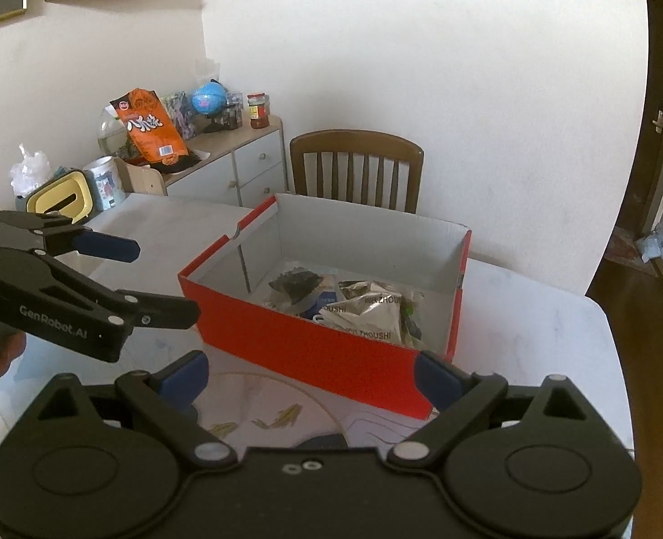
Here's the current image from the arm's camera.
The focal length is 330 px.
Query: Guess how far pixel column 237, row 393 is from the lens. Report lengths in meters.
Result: 0.341m
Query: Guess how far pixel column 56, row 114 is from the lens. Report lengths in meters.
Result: 0.655m
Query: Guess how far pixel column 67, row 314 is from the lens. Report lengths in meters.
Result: 0.107m
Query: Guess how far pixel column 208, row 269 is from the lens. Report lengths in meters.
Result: 0.376m
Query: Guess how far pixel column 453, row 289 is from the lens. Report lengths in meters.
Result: 0.453m
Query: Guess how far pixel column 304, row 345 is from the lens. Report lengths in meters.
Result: 0.302m
